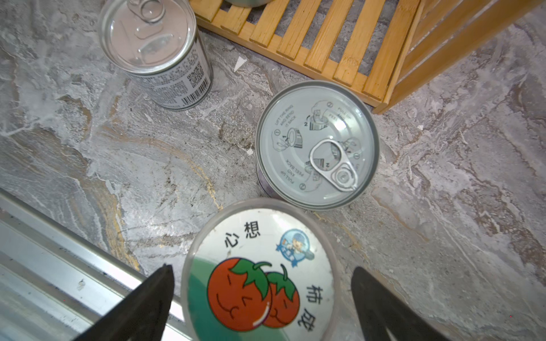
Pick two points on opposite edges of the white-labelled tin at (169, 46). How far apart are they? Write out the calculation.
Real size ≈ 6.7 cm
Edges: (116, 64), (199, 37)
Apparent size = √((199 - 116)² + (64 - 37)²) = 87 px
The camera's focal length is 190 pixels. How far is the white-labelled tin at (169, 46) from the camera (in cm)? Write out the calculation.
Distance = focal length × real size / apparent size = 190 × 6.7 / 87 = 14.6 cm
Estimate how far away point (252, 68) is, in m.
0.21
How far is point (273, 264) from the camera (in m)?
0.10
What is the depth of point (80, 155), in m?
0.20
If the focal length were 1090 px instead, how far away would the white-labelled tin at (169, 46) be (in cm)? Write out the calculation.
Distance = focal length × real size / apparent size = 1090 × 6.7 / 87 = 83.9 cm
